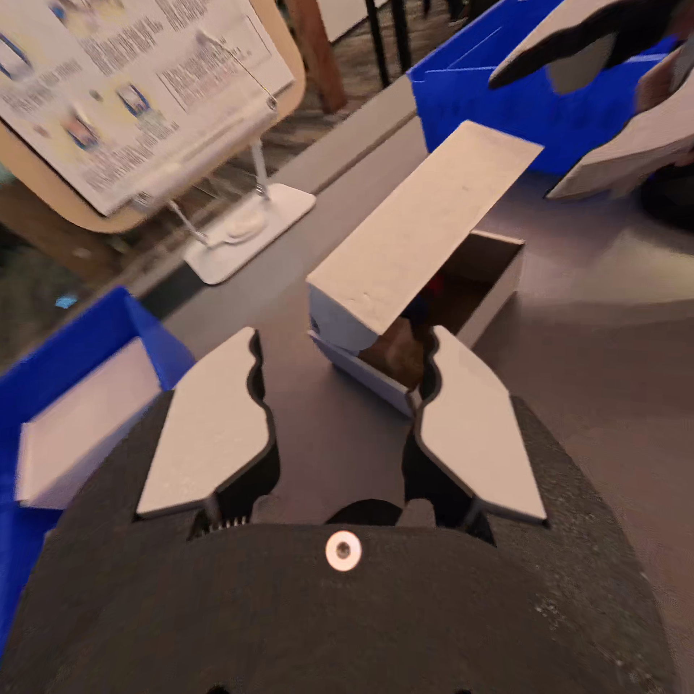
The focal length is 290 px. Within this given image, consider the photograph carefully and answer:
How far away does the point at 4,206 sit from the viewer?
2.122 meters

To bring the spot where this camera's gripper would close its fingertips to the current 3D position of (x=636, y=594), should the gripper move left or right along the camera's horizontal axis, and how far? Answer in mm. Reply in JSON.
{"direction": "right", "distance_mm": 49}

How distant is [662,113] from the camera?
133 mm

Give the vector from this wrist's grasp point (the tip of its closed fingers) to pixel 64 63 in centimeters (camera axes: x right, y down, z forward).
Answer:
(-27.0, -26.4, 13.6)

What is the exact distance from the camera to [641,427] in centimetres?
18.3

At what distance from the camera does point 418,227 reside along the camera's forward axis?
155 mm

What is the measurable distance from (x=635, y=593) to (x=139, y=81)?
49.0cm

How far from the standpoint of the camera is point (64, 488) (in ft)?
0.865

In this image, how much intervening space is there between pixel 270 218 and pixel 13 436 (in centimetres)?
42.7

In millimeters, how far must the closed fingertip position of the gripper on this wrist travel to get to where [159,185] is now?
322

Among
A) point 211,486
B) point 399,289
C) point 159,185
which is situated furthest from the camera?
point 159,185

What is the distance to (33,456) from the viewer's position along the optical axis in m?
0.279

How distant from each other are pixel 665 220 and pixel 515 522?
1.105 feet

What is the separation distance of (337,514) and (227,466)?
0.169 metres

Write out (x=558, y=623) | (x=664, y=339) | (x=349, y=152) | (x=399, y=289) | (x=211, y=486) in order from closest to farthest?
(x=558, y=623), (x=211, y=486), (x=399, y=289), (x=664, y=339), (x=349, y=152)

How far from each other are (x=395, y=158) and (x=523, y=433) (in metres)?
0.505

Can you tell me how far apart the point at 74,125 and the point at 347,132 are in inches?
17.65

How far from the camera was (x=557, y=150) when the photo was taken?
30.6 cm

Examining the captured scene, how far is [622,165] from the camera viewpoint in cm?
14.2

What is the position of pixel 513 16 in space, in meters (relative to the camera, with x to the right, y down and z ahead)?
(0.230, -0.457, 0.402)

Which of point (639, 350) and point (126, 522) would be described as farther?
point (639, 350)

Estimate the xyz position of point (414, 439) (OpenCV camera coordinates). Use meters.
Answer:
(0.018, 0.024, 0.076)

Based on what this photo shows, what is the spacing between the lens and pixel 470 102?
333 mm

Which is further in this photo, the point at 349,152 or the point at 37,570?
the point at 349,152

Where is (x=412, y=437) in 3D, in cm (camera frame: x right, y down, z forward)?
(1.8, 2.4, 7.9)

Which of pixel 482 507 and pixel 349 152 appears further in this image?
pixel 349 152

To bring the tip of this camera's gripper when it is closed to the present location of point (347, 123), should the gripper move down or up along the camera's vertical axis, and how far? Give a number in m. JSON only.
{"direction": "up", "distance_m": 0.460}
